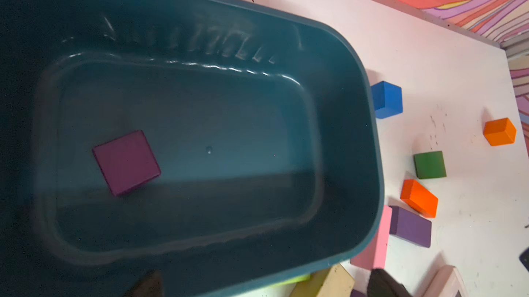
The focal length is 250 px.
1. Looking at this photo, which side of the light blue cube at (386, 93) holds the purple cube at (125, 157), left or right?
left
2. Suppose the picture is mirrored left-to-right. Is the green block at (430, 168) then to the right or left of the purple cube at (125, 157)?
left
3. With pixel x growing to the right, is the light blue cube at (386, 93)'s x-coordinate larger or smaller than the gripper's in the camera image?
larger
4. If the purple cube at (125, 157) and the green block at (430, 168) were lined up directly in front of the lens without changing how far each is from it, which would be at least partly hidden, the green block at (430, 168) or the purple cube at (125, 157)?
the green block
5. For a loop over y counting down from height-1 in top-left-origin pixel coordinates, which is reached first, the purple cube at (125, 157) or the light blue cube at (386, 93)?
the purple cube
